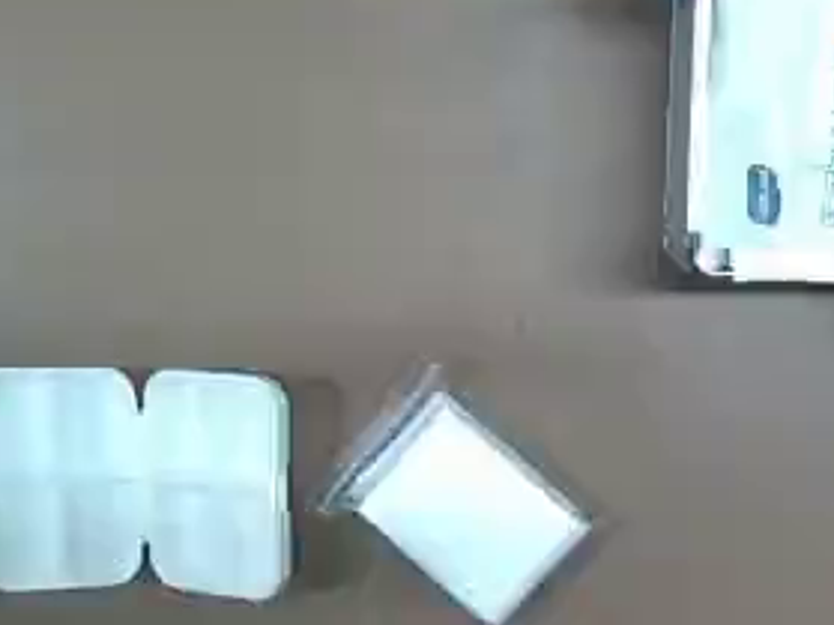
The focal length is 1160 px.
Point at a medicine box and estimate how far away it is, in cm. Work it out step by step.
Position in the image: (219, 488)
Opposite edges: (110, 588), (116, 373)
Size in the image = √((116 - 110)² + (588 - 373)²) = 215 px
Physical size ≈ 10.9 cm
Depth = focal length × physical size / size in the image = 1160 × 10.9 / 215 = 58.8 cm
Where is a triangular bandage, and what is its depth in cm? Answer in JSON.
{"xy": [470, 512], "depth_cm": 56.0}
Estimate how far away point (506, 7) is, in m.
0.534
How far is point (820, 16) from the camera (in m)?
0.453
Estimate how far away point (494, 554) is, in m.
0.564
